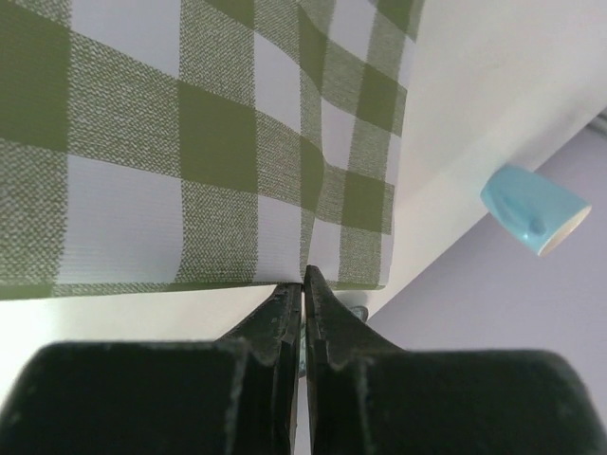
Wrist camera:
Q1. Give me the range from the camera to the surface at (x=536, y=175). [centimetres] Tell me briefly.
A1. Relative to the camera, the surface at (x=536, y=175) sits at a depth of 47.0 centimetres.

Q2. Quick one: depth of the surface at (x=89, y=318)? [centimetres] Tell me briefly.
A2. From the viewpoint of this photo, the surface at (x=89, y=318) is 24.3 centimetres away.

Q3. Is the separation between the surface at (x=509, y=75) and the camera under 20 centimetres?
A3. no

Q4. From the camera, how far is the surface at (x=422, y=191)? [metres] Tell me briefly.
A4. The z-distance from the camera to the surface at (x=422, y=191) is 0.398 metres.

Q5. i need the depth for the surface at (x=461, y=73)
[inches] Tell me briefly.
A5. Along the camera's viewing axis, the surface at (x=461, y=73) is 11.7 inches out.

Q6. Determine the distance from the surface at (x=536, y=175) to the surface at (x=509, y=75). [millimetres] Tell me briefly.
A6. As the crow flies, the surface at (x=536, y=175) to the surface at (x=509, y=75) is 184 millimetres.

